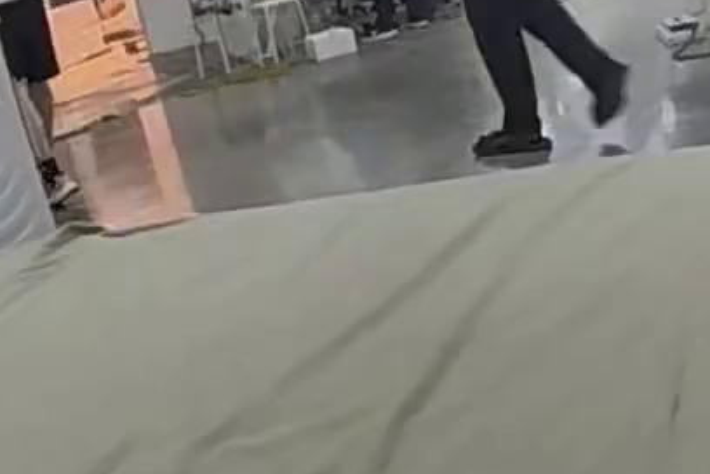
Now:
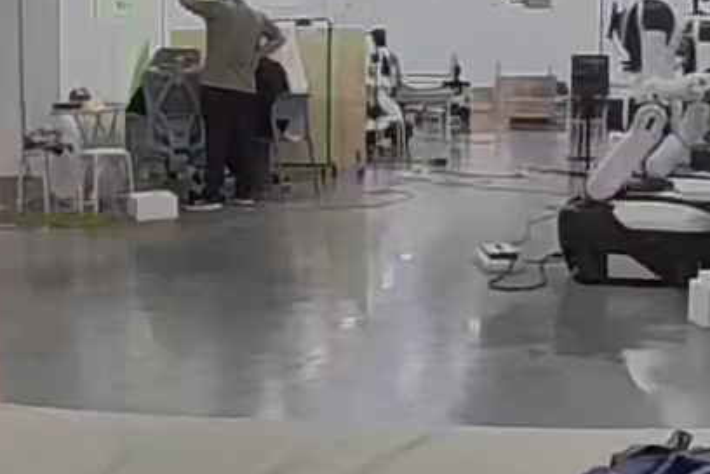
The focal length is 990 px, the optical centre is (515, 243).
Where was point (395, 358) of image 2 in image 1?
[592, 137]
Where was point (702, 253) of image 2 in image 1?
out of view
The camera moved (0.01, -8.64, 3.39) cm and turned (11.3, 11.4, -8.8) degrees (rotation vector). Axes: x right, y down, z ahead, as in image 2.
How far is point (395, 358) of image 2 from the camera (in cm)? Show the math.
Same point in image 1: (592, 137)
Lens distortion: small
Corrected for the turn = (592, 137) rotated by (-11.3, -11.4, 8.8) degrees = (395, 331)
Disparity in y = 331 - 358 = -27 px
Pixels from centre = 331 - 243 = 88 px
Depth = (focal length × move down - pixels from centre × move ahead) / disparity = (990 × (-8.64) - 88 × 3.39) / (-27) = (-8553.6 - 298.32) / (-27) = -8851.92 / (-27) = 327.8 cm
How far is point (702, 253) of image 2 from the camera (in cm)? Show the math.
Same point in image 1: out of view, so can't triangulate
Depth ≈ 424.2 cm
